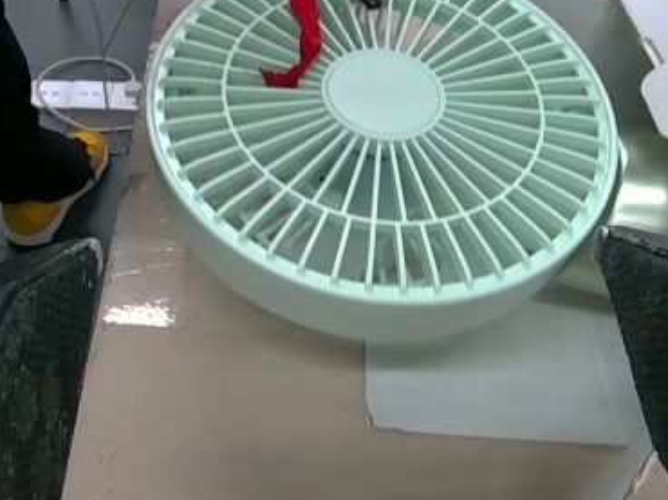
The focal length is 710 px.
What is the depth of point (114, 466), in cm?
21.2
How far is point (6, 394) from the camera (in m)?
0.068
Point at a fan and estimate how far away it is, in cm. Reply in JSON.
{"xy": [385, 136], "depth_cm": 21.4}
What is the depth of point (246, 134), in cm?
21.5
